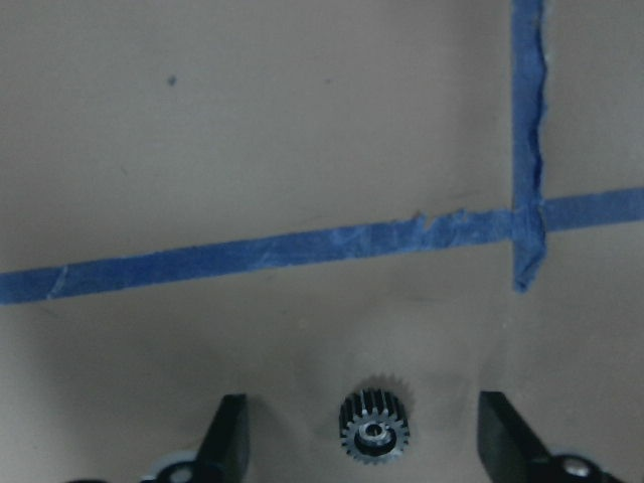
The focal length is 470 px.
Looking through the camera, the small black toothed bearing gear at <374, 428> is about 15 cm away.
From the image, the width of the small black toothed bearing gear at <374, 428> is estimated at 2 cm.
